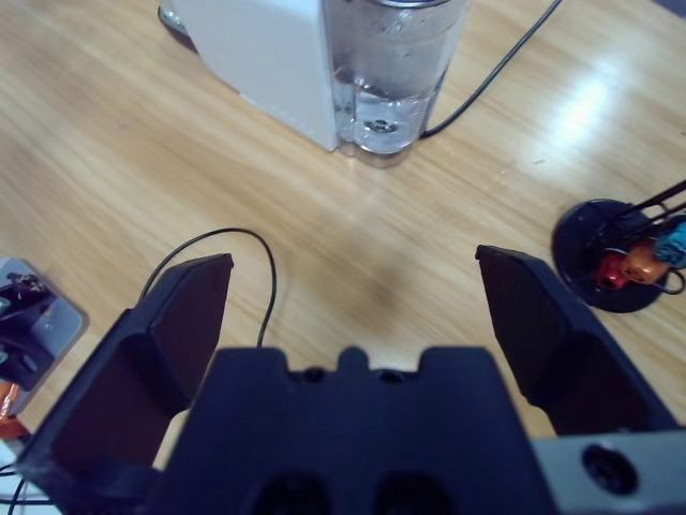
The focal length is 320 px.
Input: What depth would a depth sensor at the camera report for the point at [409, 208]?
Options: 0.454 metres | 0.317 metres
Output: 0.317 metres
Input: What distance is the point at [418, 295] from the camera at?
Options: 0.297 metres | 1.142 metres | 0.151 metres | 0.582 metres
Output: 0.297 metres
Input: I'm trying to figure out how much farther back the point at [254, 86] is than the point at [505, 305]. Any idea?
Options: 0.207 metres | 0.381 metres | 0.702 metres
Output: 0.207 metres
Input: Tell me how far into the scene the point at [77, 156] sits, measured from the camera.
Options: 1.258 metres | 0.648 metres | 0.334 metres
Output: 0.334 metres
